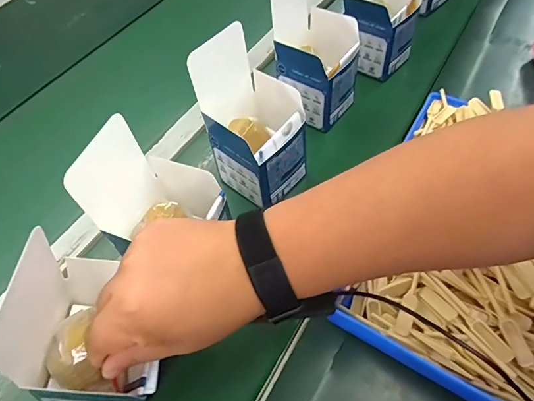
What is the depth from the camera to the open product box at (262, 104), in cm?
43.5
